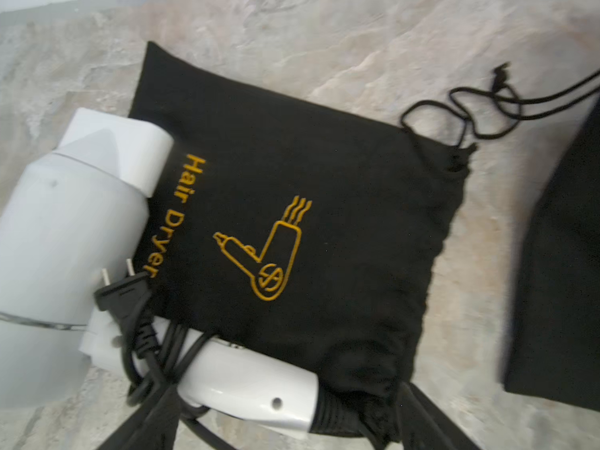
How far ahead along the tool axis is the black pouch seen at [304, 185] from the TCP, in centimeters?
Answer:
About 12.4 centimeters.
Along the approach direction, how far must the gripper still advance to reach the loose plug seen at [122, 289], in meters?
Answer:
0.055 meters in the pointing direction.
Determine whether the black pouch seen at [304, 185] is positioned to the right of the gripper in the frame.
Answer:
yep
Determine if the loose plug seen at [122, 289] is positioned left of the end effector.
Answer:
yep
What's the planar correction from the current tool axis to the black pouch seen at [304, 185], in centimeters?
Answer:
It's 1.1 centimeters right and 3.7 centimeters up.
